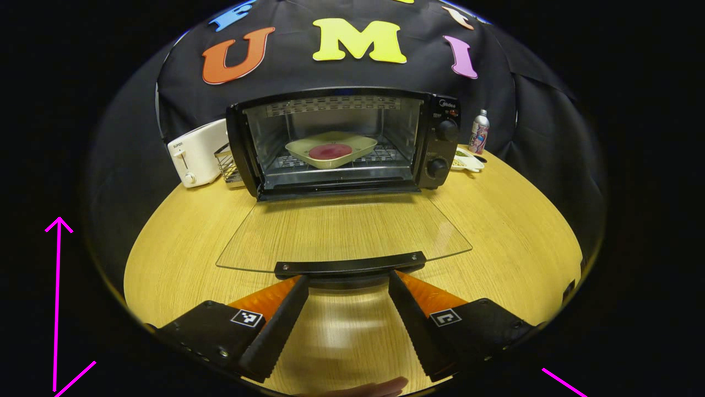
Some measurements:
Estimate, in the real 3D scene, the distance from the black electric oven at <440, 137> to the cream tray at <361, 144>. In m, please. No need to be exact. 0.15 m
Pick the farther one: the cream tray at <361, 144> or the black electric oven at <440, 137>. the cream tray
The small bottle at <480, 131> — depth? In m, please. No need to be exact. 0.41 m
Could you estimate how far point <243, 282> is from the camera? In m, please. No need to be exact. 0.16 m
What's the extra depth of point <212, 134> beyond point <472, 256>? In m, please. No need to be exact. 0.13 m
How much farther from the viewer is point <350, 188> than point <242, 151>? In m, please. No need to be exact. 0.07 m
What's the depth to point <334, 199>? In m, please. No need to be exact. 0.29 m
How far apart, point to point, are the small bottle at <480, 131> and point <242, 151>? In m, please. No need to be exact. 0.63 m
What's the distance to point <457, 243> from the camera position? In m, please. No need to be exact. 0.21 m
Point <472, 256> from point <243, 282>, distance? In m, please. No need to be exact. 0.30 m
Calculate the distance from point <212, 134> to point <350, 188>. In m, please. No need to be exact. 0.40 m
